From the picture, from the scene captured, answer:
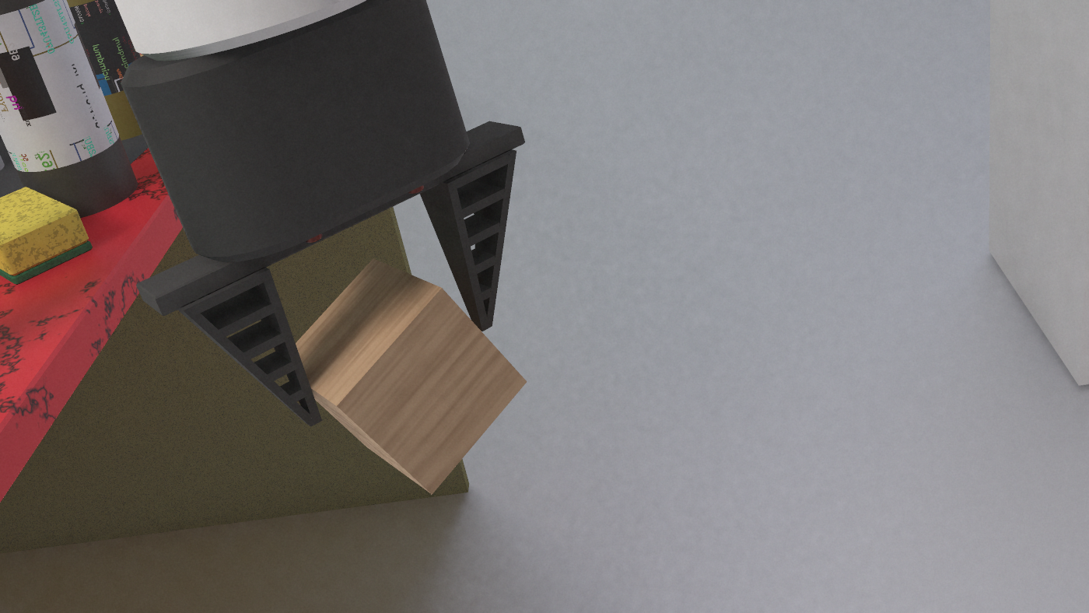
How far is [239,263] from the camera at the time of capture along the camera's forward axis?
323 millimetres

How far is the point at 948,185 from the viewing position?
7.450 feet

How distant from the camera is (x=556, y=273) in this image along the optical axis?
225.6cm

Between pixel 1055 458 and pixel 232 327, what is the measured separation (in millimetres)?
1456

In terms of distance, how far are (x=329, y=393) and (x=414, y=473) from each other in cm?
3.7

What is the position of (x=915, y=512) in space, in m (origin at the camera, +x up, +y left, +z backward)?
(-0.267, -0.481, -1.508)

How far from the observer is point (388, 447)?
347 millimetres

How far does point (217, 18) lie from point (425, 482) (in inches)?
5.93

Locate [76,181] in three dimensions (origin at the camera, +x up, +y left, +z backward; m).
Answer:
(0.089, 0.334, -0.831)

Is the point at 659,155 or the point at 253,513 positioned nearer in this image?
the point at 253,513

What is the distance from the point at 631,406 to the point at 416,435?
1.492m

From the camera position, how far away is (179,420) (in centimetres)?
166.4

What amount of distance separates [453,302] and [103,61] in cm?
71.9

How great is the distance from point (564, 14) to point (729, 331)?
209.4 centimetres

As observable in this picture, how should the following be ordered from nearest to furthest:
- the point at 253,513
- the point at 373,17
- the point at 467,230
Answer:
1. the point at 373,17
2. the point at 467,230
3. the point at 253,513

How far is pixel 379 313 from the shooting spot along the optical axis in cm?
35.5

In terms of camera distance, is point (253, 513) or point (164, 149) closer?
point (164, 149)

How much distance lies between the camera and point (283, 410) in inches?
64.97

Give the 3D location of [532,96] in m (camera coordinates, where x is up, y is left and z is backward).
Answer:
(0.573, 0.033, -3.164)

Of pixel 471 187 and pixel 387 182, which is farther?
pixel 471 187

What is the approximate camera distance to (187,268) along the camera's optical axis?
0.326 meters

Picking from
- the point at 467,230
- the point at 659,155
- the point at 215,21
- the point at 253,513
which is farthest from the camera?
the point at 659,155

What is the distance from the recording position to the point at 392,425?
346mm
